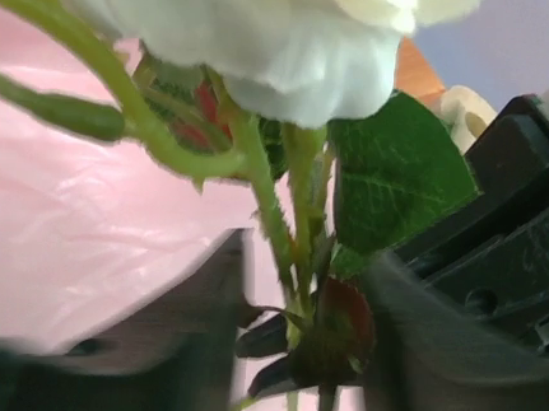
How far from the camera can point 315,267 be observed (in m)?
0.118

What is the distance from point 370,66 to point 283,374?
0.403ft

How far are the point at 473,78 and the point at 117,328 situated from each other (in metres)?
0.817

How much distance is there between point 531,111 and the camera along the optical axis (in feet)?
0.547

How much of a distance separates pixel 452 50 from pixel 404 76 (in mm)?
121

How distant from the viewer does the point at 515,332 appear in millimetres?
171

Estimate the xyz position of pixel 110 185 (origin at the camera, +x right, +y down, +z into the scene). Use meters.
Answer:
(-0.133, -0.017, 0.453)

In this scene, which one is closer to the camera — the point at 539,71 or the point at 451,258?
the point at 451,258

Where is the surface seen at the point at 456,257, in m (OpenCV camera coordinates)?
(0.060, 0.017, 0.179)

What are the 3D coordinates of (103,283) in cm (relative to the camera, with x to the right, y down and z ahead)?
(-12.6, 5.7, 41.7)

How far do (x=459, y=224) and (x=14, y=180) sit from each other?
0.349 meters

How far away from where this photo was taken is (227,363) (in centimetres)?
11.1

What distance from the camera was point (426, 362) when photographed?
6.9 centimetres

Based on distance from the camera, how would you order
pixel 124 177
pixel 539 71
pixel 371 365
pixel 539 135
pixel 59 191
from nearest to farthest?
1. pixel 371 365
2. pixel 539 135
3. pixel 59 191
4. pixel 124 177
5. pixel 539 71

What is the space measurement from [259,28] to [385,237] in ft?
0.188

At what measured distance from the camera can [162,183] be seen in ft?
1.571

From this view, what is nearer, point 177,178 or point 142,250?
point 142,250

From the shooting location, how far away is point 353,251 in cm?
11.7

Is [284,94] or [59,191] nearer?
[284,94]

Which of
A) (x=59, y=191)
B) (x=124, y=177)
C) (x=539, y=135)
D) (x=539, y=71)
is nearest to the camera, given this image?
(x=539, y=135)

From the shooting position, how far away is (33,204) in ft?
1.362

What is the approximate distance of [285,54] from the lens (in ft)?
0.243

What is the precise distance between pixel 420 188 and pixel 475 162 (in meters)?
0.072
